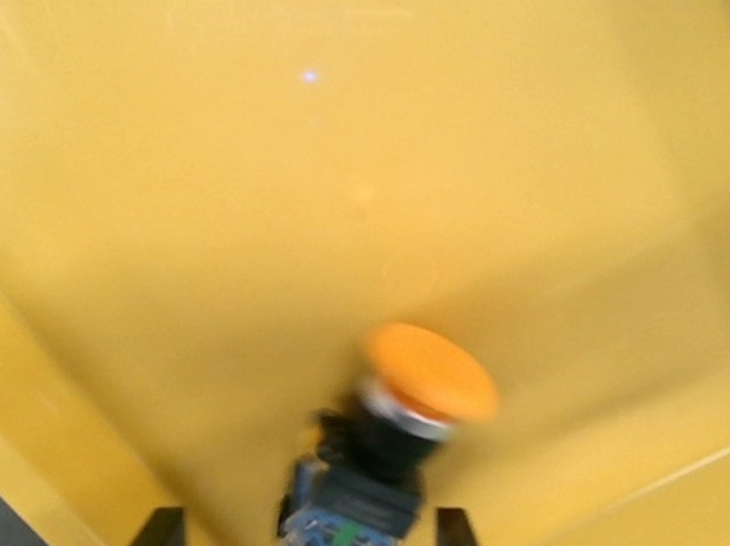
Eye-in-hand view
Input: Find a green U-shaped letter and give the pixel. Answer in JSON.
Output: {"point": null}
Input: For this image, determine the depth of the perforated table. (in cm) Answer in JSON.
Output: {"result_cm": null}
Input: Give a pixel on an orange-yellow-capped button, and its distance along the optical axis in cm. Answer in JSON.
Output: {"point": [385, 442], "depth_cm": 16.2}
